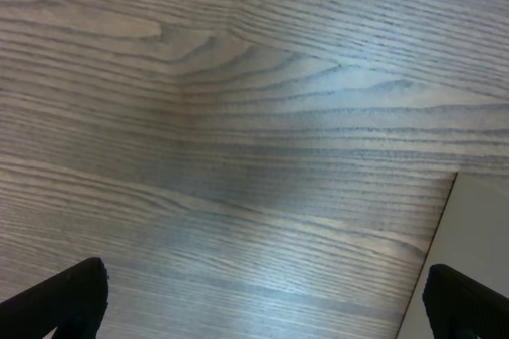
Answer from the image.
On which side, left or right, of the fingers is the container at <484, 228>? right
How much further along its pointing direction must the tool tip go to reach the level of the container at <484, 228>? 10.0 centimeters
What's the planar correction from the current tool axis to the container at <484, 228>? 14.2 centimeters right, then 6.1 centimeters down
